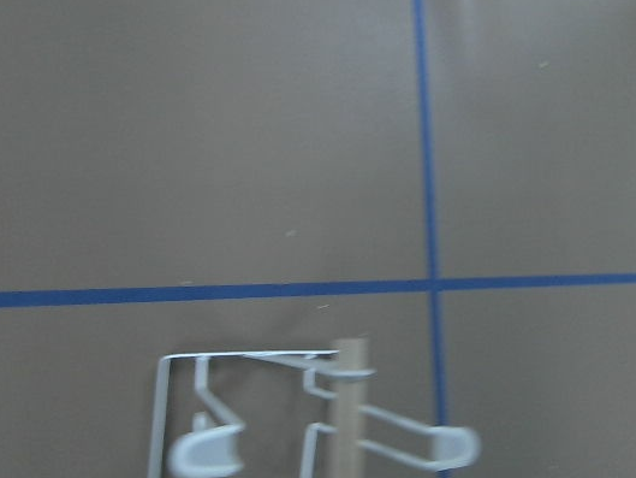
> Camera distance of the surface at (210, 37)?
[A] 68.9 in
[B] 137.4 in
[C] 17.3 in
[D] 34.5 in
C
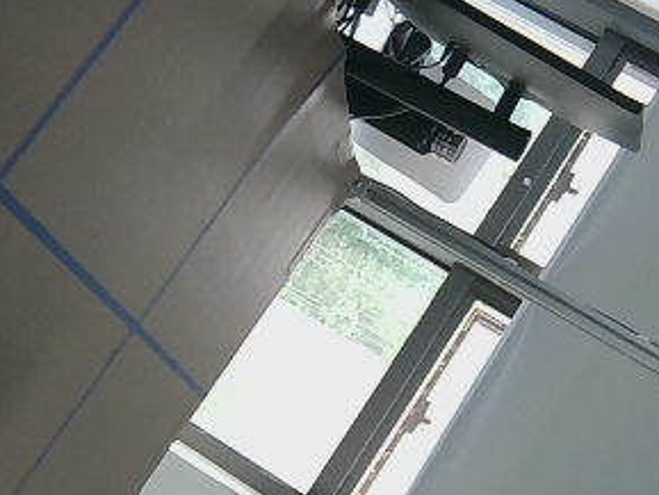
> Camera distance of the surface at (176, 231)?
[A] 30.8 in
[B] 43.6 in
B
